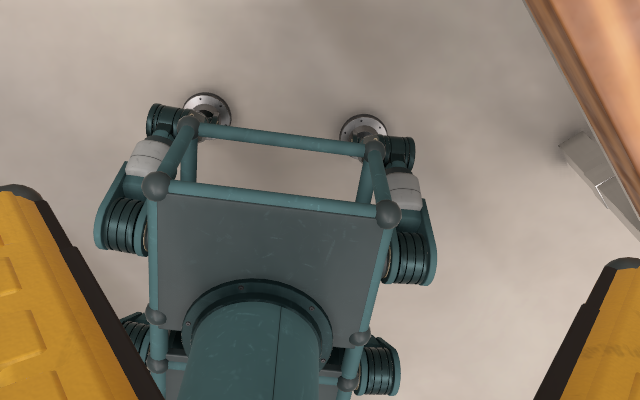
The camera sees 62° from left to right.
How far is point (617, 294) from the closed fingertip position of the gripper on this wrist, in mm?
57

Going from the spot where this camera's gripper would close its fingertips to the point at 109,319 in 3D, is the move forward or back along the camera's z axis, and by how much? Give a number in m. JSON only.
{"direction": "back", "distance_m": 0.038}

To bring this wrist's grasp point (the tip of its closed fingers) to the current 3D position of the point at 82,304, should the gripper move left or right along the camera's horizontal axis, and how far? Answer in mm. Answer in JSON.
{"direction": "left", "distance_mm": 37}

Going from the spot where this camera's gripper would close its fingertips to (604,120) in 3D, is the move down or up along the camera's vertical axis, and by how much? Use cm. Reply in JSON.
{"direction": "up", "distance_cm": 6.0}

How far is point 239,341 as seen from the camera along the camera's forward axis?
59.0 centimetres

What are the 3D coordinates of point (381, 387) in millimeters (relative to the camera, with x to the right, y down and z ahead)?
(97, 295, 844)

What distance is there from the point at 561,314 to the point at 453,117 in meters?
0.624

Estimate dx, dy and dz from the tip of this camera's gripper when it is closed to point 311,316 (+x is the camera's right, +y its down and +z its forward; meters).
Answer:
(-0.012, 0.129, 0.557)

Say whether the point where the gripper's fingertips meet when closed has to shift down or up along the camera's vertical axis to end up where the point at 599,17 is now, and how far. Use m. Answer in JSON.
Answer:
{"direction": "up", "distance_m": 0.102}

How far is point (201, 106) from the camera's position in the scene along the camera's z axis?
1.036m

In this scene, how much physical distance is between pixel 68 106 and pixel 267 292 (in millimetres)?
671

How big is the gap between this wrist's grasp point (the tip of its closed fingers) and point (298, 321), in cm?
54.8

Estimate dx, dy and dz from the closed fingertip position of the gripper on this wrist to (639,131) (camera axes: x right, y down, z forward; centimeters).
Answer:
(16.4, -5.3, 16.0)

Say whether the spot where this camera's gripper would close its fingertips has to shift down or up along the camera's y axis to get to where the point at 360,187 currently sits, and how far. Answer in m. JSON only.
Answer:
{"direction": "up", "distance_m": 0.036}

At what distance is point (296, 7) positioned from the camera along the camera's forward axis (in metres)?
0.973

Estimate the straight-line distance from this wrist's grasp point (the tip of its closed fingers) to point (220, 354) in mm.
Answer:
497

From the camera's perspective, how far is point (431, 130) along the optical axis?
1094 millimetres

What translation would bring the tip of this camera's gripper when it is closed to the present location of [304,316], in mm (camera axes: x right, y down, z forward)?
(-20, 126, 542)

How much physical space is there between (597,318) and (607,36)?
206 millimetres

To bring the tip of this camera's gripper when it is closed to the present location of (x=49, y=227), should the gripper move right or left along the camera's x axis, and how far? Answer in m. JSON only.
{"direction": "left", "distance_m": 0.050}
